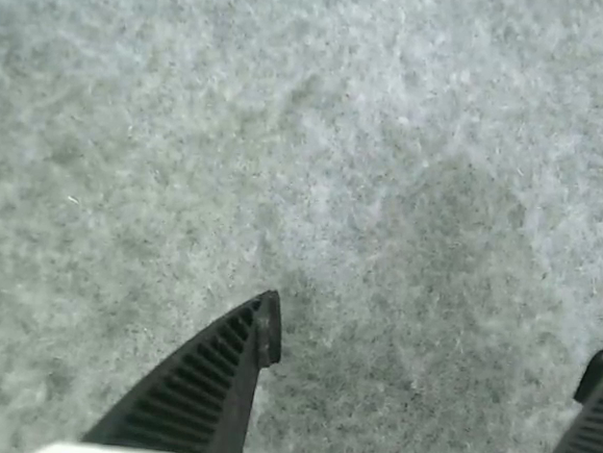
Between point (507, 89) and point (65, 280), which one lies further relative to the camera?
point (507, 89)

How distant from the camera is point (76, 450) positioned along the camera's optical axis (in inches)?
2.85

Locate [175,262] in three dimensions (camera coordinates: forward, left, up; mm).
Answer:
(144, 38, -11)

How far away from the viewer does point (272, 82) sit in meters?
0.155

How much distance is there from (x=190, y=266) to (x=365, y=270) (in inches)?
2.22

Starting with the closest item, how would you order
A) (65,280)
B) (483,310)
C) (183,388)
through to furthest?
(183,388), (65,280), (483,310)

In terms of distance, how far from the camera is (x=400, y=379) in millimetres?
157

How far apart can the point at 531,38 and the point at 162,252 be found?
153 mm

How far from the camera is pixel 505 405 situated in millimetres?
164

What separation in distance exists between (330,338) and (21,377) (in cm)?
9.0

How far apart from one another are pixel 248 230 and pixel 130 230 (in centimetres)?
3.5

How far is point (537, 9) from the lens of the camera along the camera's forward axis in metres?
0.178

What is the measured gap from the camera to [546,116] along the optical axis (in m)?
0.176

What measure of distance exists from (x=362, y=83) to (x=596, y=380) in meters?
0.110

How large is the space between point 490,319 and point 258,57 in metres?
0.119

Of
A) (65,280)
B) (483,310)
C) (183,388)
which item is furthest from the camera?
(483,310)

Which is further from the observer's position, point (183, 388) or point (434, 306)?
point (434, 306)

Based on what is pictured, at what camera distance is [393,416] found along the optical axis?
0.155 metres

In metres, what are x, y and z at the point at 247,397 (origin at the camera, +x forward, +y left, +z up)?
(0.108, 0.012, -0.039)

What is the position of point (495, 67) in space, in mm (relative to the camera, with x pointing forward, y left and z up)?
(172, -70, 58)

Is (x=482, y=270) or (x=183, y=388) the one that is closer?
(x=183, y=388)

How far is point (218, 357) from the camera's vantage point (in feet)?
0.335

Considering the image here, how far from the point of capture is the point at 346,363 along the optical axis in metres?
0.153
